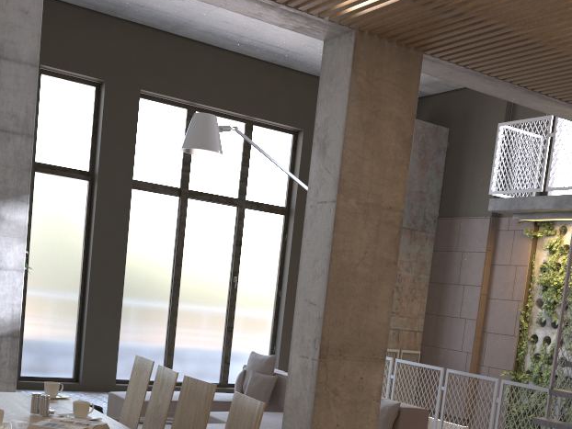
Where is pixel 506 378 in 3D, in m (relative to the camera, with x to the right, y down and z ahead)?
(3.18, 2.31, 11.35)

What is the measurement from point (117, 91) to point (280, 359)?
469 centimetres

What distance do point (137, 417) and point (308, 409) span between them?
1.06m

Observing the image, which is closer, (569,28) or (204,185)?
(569,28)

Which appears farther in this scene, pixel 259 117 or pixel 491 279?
pixel 259 117

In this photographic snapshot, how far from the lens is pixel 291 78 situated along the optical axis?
1318 cm

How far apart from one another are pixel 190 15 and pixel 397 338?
551 cm

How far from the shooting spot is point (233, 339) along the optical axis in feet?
41.8

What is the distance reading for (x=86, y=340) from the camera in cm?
1131

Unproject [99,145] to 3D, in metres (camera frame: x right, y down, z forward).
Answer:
(-2.55, -0.91, 11.56)

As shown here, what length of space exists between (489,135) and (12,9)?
678 centimetres

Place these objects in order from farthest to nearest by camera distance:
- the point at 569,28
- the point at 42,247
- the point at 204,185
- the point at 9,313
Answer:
the point at 204,185 > the point at 42,247 > the point at 9,313 > the point at 569,28

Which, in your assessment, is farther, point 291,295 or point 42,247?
point 291,295

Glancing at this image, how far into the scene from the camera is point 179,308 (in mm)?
12275

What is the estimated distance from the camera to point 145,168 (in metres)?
12.1

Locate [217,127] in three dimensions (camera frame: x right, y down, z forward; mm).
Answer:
(-702, -870, 8710)

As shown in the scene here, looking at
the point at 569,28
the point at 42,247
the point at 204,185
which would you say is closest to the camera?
the point at 569,28

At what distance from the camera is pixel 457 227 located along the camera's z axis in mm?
12592

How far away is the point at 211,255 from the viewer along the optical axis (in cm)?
1259

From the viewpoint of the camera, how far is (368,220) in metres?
5.06

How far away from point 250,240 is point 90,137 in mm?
2864

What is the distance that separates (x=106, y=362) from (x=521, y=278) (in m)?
6.05

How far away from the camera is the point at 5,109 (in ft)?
29.4
